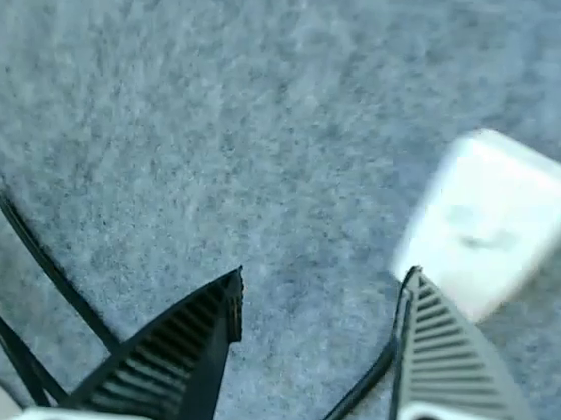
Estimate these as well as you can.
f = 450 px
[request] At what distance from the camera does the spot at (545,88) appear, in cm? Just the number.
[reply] 12.9
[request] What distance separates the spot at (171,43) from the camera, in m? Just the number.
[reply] 0.148
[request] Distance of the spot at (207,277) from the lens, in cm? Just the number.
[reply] 17.1
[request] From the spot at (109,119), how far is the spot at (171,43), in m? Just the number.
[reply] 0.036
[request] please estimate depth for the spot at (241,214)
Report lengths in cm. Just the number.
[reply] 16.0
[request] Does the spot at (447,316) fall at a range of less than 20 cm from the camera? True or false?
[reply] True
